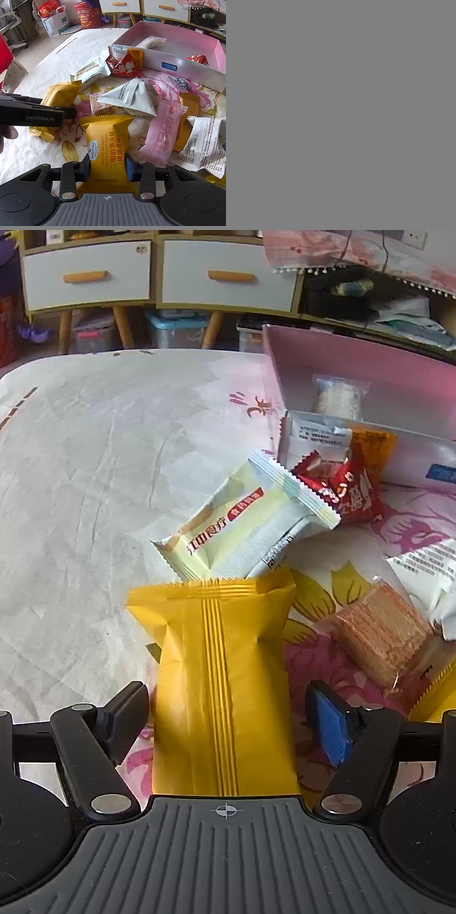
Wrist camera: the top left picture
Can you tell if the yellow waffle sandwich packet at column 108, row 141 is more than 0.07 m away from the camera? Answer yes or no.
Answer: yes
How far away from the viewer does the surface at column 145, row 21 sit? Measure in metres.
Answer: 0.338 m
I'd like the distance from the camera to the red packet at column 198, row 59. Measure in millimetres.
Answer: 214 mm
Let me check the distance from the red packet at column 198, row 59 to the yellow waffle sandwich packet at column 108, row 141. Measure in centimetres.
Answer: 24.0 cm
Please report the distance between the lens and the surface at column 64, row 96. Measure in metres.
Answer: 0.214 m
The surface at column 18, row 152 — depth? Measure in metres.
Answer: 0.198 m
